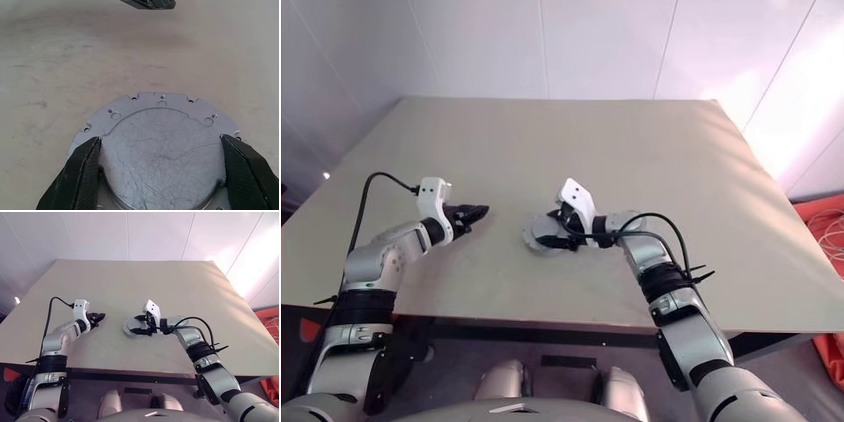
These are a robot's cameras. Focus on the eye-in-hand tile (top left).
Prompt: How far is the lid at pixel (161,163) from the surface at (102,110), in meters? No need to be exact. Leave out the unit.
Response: 0.04

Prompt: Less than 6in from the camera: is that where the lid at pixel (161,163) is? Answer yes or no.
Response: yes

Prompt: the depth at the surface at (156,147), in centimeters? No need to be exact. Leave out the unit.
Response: 10

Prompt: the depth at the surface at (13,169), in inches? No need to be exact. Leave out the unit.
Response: 6

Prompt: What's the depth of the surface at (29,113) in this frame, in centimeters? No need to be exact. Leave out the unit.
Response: 17

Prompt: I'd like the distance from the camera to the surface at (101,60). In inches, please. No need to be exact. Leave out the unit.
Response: 8

